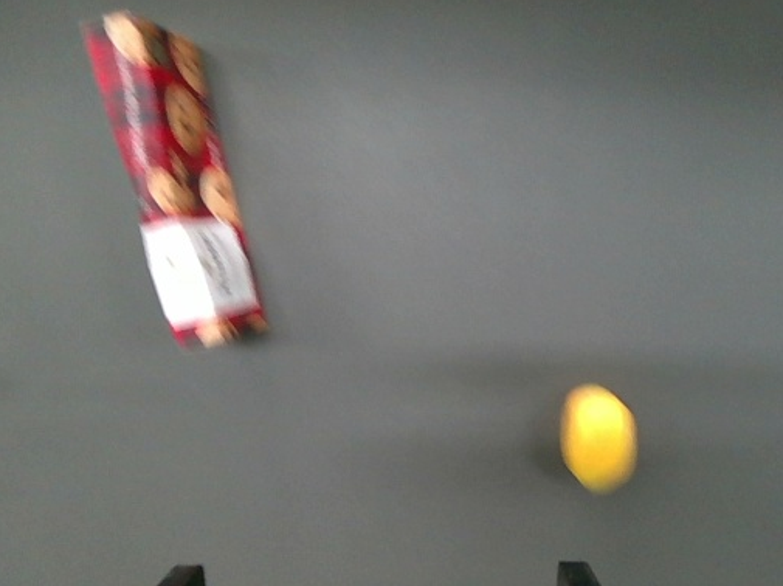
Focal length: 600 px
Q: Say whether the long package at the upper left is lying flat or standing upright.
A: It is lying flat on the grey surface.
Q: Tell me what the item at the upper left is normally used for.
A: It looks like food packaging, normally used to hold cookies.
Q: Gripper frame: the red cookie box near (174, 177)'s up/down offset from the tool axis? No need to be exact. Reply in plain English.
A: 15 centimeters up in the tool frame.
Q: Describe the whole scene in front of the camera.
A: A long red package with pictures of round cookies and a white label lies at the upper left of a plain grey surface. A rounded yellow object sits by itself toward the lower right. The image is blurry, and two dark tips, probably the gripper's, show at the bottom edge.
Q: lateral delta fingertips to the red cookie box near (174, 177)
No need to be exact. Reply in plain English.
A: I'd say 18 centimeters to the left.
